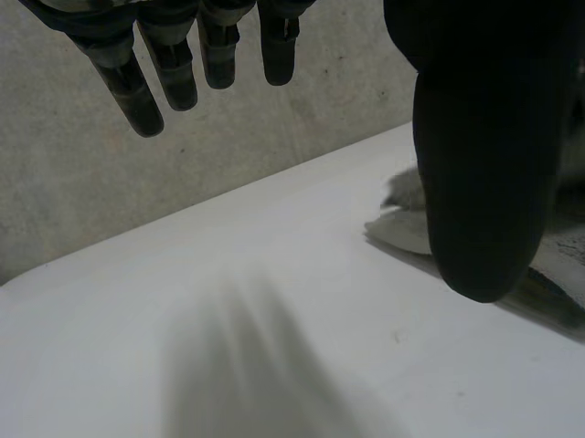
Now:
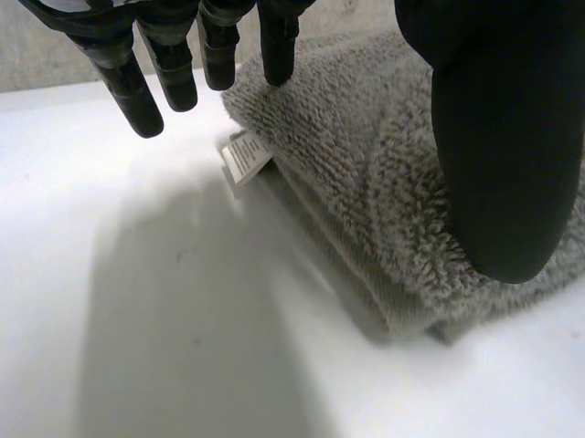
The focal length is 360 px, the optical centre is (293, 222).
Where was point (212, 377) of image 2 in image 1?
[489, 415]
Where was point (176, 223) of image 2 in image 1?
[371, 313]
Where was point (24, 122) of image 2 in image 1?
[170, 254]
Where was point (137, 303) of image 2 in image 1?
[392, 377]
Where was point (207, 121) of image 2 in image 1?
[324, 224]
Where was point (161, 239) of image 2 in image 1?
[370, 328]
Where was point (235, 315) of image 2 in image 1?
[472, 371]
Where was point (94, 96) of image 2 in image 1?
[205, 219]
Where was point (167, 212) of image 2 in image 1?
[357, 306]
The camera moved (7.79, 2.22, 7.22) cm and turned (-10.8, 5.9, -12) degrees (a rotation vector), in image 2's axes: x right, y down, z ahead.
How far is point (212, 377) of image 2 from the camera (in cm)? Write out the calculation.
Same point in image 1: (489, 415)
Lens distortion: small
Without the rotation = (489, 415) rotated by (10.8, -5.9, 12) degrees = (398, 357)
Shift in x = 398 - 212 = 186 px
Pixels from centre = 398 - 293 = 105 px
Depth = (focal length * move right - pixels from centre * move ahead) / shift = (360 * 7.79 - 105 * 7.22) / 186 = (2804.4 - 758.1) / 186 = 2046.3 / 186 = 11.0 cm
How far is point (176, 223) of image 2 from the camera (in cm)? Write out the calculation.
Same point in image 1: (371, 313)
Lens distortion: small
Without the rotation = (371, 313) rotated by (10.8, -5.9, 12) degrees = (319, 253)
Shift in x = 319 - 176 = 143 px
Pixels from centre = 319 - 293 = 26 px
Depth = (focal length * move right - pixels from centre * move ahead) / shift = (360 * 7.79 - 26 * 7.22) / 143 = (2804.4 - 187.72) / 143 = 2616.68 / 143 = 18.3 cm
